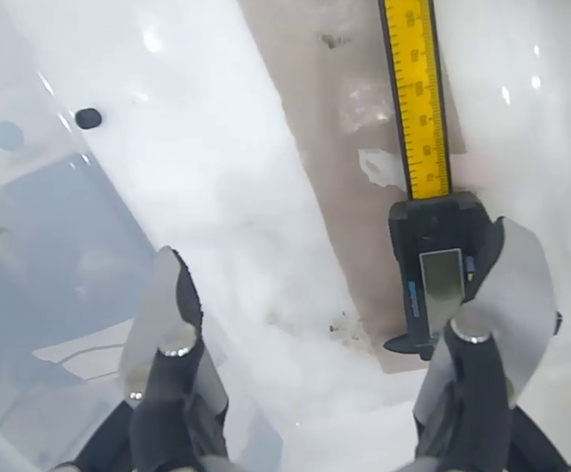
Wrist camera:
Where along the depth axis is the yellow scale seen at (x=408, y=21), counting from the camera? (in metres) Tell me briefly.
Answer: The yellow scale seen at (x=408, y=21) is at a depth of 0.10 metres.
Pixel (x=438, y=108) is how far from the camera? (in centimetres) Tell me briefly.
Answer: Pixel (x=438, y=108) appears at a camera distance of 11 centimetres.
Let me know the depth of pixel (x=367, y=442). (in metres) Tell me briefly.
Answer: The z-distance from the camera to pixel (x=367, y=442) is 0.21 metres.
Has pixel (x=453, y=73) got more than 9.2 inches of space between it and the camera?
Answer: Nope
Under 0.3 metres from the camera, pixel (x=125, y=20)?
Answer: Yep
